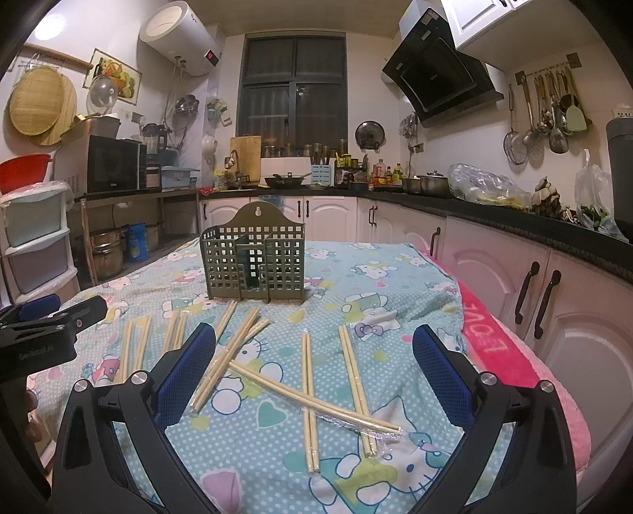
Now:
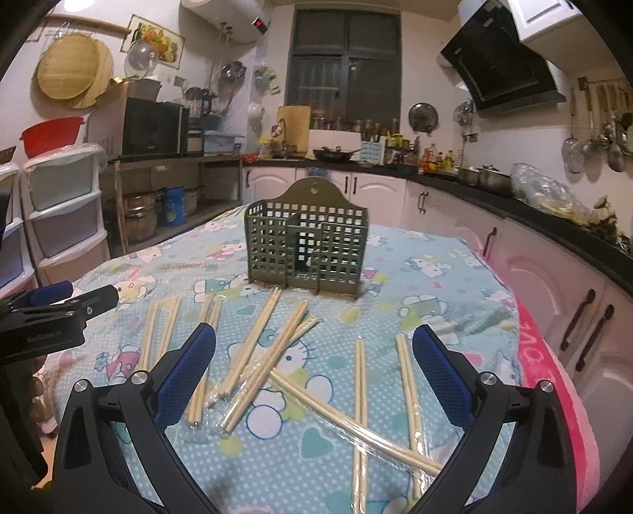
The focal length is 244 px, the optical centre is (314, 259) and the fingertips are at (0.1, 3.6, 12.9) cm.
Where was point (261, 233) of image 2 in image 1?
[215, 255]
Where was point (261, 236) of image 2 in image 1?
[216, 257]
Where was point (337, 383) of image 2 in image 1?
[286, 367]
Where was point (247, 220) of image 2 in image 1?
[203, 244]
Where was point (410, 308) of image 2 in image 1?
[352, 305]
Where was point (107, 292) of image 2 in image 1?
[96, 303]
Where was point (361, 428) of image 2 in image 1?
[308, 398]
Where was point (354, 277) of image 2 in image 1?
[299, 284]
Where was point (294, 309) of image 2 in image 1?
[248, 314]
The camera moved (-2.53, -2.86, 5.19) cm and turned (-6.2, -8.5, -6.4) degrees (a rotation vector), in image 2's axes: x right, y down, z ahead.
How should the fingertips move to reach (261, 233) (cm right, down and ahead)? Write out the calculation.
Match in image 1: (215, 255)
Lens distortion: too large to triangulate
Depth ≈ 34.8 cm
Right of the camera ≈ -7.7 cm
Down from the camera ≈ -3.8 cm
From the fingertips = (right, down, depth) − fingertips = (-7.7, -3.8, 34.8) − (0.1, 3.6, 12.9) = (-7.8, -7.4, 21.9) cm
Would closing now pinch that exact spot? no
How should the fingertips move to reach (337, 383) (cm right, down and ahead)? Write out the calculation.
Match in image 1: (286, 367)
Lens distortion: too large to triangulate
Depth ≈ 20.7 cm
Right of the camera ≈ 2.2 cm
Down from the camera ≈ 11.6 cm
From the fingertips = (right, down, depth) − fingertips = (2.2, 11.6, 20.7) − (0.1, 3.6, 12.9) = (2.1, 8.0, 7.8) cm
Would closing now pinch that exact spot? no
